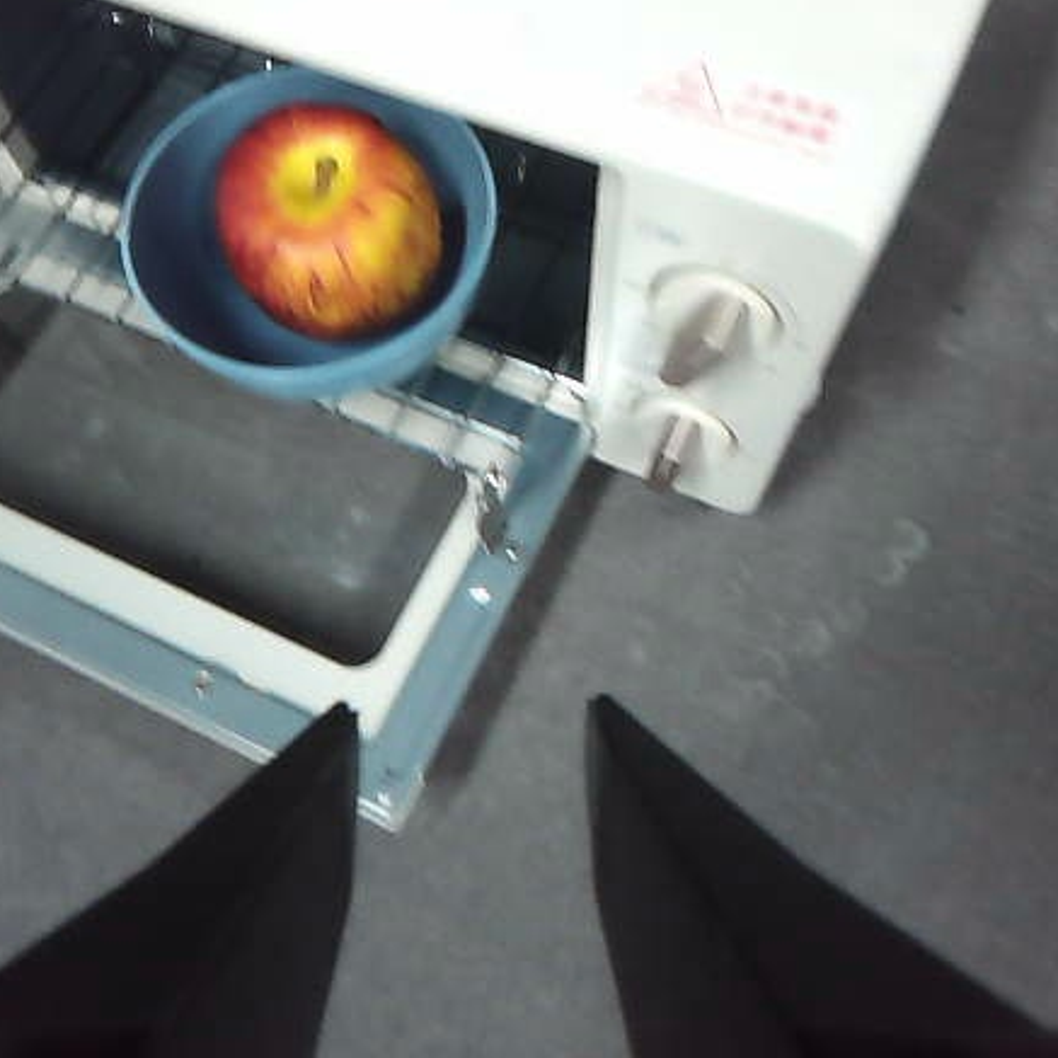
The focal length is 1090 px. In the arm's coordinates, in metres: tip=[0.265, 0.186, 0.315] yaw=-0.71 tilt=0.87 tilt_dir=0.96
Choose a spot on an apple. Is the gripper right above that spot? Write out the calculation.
Apple: pixel (328, 204)
Spot straight below the gripper: (563, 959)
Gap right in the image ≈ -0.059 m
Gap up in the image ≈ 0.199 m
Image right, in the arm's axes = (cos(yaw), sin(yaw)) = (cos(-0.71), sin(-0.71)) = (0.758, -0.652)
Image up, in the arm's axes = (-sin(yaw), cos(yaw)) = (0.652, 0.758)
Move = gap right · image right + gap up · image up = -0.059 · (0.758, -0.652) + 0.199 · (0.652, 0.758) = (0.085, 0.189) m
Target = tip + move = (0.265, 0.186) + (0.085, 0.189) = (0.350, 0.375) m
Distance to move = √(0.085² + 0.189²) = 0.207 m
Lined up (within 0.02 m)? 0.207 ≥ 0.02, so no
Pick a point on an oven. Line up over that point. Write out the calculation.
Oven: pixel (703, 88)
Spot straight below the gripper: (563, 959)
Gap right in the image ≈ 0.047 m
Gap up in the image ≈ 0.178 m
Image right, in the arm's axes = (cos(yaw), sin(yaw)) = (cos(-0.71), sin(-0.71)) = (0.758, -0.652)
Image up, in the arm's axes = (-sin(yaw), cos(yaw)) = (0.652, 0.758)
Move = gap right · image right + gap up · image up = 0.047 · (0.758, -0.652) + 0.178 · (0.652, 0.758) = (0.152, 0.104) m
Target = tip + move = (0.265, 0.186) + (0.152, 0.104) = (0.417, 0.290) m
Distance to move = √(0.152² + 0.104²) = 0.184 m
Already lined up (within 0.02 m)? 0.184 ≥ 0.02, so no
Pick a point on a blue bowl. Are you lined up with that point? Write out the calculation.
Blue bowl: pixel (175, 265)
Spot straight below the gripper: (563, 959)
Gap right in the image ≈ -0.114 m
Gap up in the image ≈ 0.196 m
Image right, in the arm's axes = (cos(yaw), sin(yaw)) = (cos(-0.71), sin(-0.71)) = (0.758, -0.652)
Image up, in the arm's axes = (-sin(yaw), cos(yaw)) = (0.652, 0.758)
Move = gap right · image right + gap up · image up = -0.114 · (0.758, -0.652) + 0.196 · (0.652, 0.758) = (0.041, 0.223) m
Target = tip + move = (0.265, 0.186) + (0.041, 0.223) = (0.306, 0.409) m
Distance to move = √(0.041² + 0.223²) = 0.227 m
Lined up (within 0.02 m)? 0.227 ≥ 0.02, so no
